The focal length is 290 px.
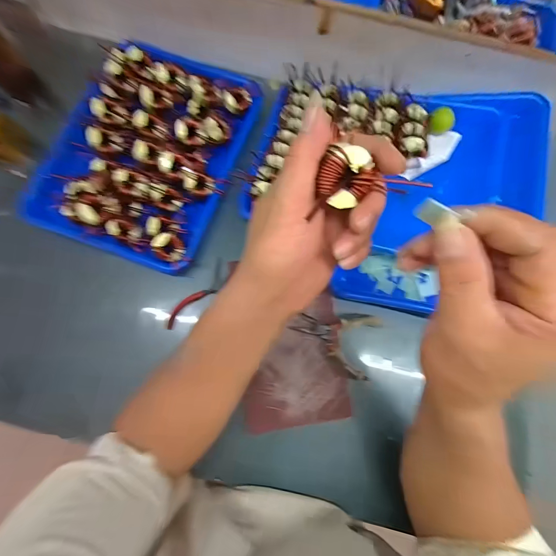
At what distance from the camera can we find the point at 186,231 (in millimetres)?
420

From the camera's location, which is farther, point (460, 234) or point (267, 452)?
point (267, 452)

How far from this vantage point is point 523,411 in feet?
1.302

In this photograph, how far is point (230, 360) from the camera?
0.791 ft

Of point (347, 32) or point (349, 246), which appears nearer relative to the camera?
point (349, 246)

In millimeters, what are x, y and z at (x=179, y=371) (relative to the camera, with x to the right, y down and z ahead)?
(-86, 81, 258)

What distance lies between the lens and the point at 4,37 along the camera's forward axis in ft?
1.337

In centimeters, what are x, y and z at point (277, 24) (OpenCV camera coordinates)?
(0.0, -36.4, 42.4)

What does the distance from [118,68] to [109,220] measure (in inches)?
9.48

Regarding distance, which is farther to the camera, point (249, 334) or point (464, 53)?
point (464, 53)

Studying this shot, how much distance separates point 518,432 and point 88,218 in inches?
25.33

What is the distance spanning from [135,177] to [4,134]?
206 mm

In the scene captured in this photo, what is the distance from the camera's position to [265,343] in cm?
24.2

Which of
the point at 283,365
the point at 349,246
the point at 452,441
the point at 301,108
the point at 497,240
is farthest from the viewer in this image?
the point at 301,108

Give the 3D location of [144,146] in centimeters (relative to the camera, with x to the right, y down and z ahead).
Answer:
(-18.3, -18.1, 40.5)

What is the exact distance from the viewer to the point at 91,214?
38.6 cm

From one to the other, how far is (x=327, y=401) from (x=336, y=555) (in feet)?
0.485

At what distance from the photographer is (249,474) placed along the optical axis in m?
0.404

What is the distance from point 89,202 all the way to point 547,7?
83.2cm

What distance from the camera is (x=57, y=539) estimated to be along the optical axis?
0.201m

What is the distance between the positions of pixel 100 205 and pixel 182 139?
0.146 meters

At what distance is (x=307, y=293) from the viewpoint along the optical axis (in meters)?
0.225

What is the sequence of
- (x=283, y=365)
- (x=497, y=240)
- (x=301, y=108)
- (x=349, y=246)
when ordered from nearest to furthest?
(x=497, y=240) < (x=349, y=246) < (x=283, y=365) < (x=301, y=108)
